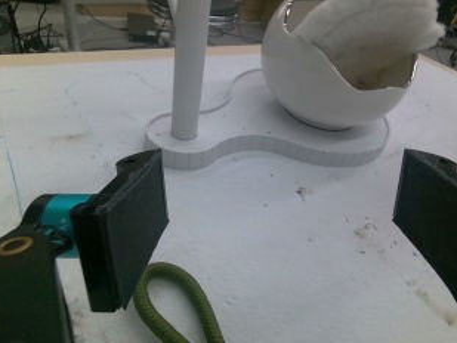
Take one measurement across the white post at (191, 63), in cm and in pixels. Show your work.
True size ~ 1.8 cm
Edge pixels: (175, 62), (203, 65)
Size in the image = sqrt((203 - 175)**2 + (65 - 62)**2) = 28 px
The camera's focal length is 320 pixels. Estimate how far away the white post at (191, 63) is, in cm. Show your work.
Depth = focal length * true size / size in the image = 320 * 1.8 / 28 = 20.6 cm
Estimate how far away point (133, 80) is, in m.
0.320
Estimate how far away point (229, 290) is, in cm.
16.7
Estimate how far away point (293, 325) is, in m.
0.159
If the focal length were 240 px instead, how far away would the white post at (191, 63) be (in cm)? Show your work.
Depth = focal length * true size / size in the image = 240 * 1.8 / 28 = 15.4 cm
